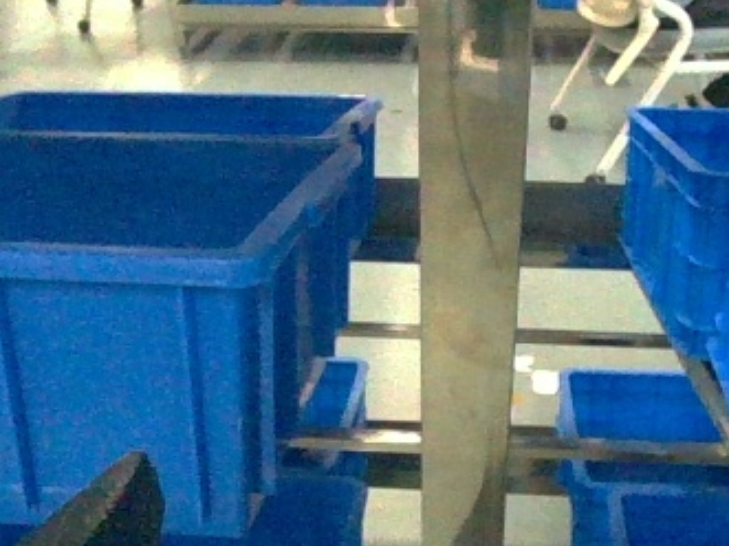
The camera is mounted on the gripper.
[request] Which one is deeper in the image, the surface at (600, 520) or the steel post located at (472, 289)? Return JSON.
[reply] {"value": "surface at (600, 520)"}
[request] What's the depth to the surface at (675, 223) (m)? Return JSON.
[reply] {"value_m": 0.743}
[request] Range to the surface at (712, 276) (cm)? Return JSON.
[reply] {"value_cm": 68.1}
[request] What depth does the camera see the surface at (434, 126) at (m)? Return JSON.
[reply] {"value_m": 0.307}
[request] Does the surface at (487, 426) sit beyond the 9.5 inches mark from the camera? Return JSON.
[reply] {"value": true}
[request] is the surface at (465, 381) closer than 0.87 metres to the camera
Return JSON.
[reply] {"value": true}
